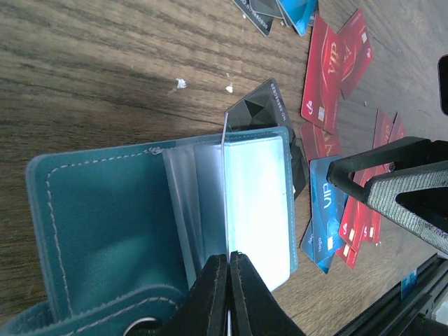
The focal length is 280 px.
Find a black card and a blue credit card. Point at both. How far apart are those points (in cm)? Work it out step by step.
Black card: at (262, 21), depth ≈ 17.4 cm
Blue credit card: at (329, 199), depth ≈ 23.6 cm
Gap in the image plane ≈ 13.7 cm
Depth gap = 23.6 - 17.4 = 6.2 cm
Straight-line distance = √(gap in the image plane² + depth gap²) = √(13.7² + 6.2²) = 15.0 cm
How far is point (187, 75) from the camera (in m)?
0.139
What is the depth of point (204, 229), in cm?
13.5
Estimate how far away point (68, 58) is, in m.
0.104
